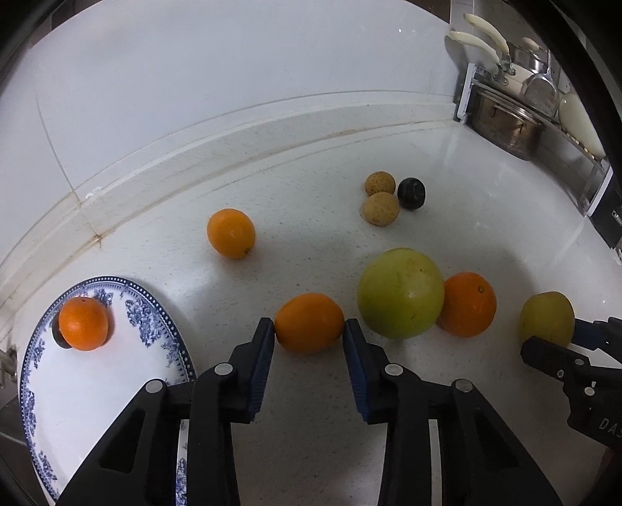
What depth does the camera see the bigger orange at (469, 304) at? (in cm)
I'd estimate 10.6 cm.
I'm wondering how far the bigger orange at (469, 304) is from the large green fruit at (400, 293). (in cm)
Around 4.5 cm.
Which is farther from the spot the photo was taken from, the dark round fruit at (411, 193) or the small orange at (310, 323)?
The dark round fruit, I'd say.
